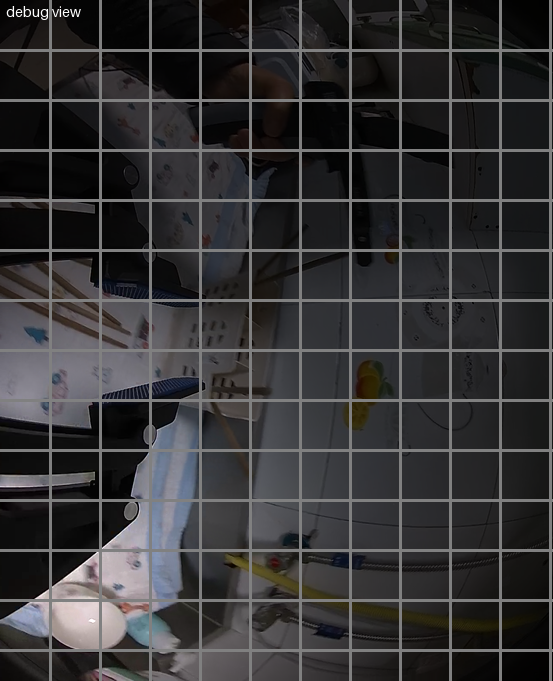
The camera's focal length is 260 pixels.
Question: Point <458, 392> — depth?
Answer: Roughly 10.6 inches.

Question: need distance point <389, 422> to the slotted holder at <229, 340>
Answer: Roughly 9.2 inches.

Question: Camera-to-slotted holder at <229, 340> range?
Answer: Roughly 12.2 inches.

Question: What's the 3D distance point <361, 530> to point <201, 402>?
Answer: Roughly 11.0 inches.

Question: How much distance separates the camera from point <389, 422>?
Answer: Roughly 12.1 inches.

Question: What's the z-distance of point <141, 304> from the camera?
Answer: Roughly 13.3 inches.

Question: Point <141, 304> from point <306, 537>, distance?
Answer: Roughly 16.1 inches.

